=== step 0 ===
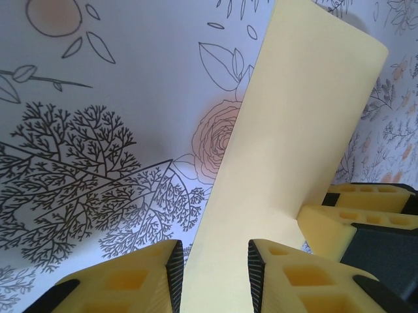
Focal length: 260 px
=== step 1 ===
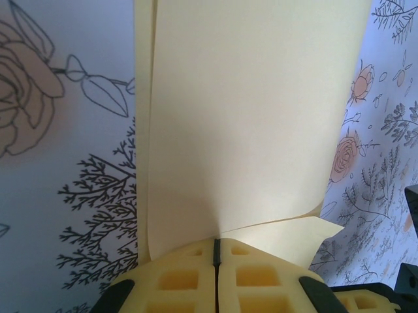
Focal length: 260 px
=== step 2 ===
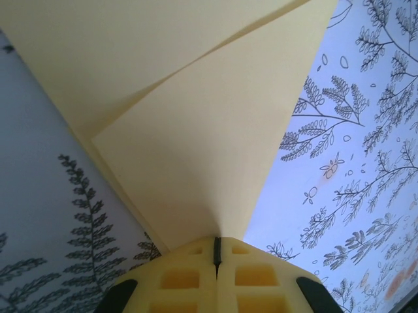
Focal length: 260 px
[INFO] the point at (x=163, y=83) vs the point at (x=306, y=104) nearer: The point at (x=163, y=83)
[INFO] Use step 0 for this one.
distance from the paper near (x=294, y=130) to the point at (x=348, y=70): 2.1 in
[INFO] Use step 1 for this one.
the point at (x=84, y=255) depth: 2.6 in
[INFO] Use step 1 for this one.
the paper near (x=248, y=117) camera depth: 3.3 in
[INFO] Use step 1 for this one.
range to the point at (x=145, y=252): 3.0 in
